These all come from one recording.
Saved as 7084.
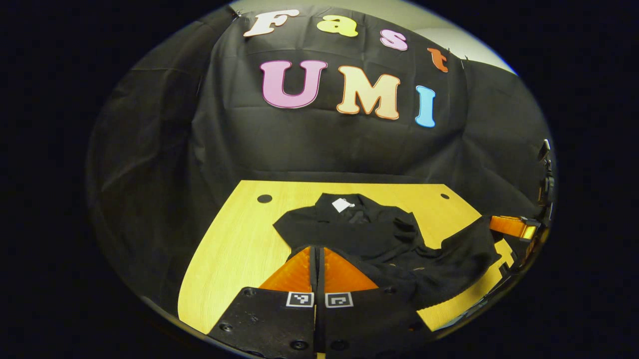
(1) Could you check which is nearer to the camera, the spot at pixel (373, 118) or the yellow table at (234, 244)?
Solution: The yellow table at (234, 244).
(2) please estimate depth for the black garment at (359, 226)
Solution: 14.2 in.
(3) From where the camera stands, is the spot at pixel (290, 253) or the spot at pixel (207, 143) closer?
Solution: The spot at pixel (290, 253).
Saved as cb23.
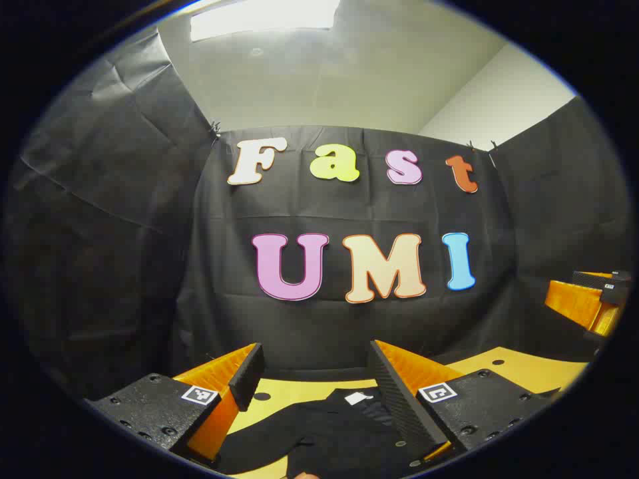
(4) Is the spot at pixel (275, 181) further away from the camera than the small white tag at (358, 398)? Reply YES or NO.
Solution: YES.
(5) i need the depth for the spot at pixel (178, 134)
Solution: 25.1 in.
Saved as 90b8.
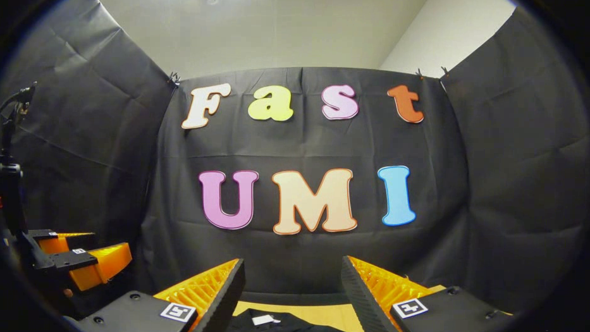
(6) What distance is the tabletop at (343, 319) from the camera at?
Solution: 20.3 in.
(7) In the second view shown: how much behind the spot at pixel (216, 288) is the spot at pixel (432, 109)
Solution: 36.2 in.
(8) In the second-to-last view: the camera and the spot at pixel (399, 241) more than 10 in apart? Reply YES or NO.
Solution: YES.
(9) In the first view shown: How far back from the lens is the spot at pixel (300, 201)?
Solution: 20.3 in.
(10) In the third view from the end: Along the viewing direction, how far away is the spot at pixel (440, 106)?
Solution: 25.2 in.
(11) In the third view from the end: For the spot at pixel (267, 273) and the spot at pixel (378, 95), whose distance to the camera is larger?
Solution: The spot at pixel (378, 95).
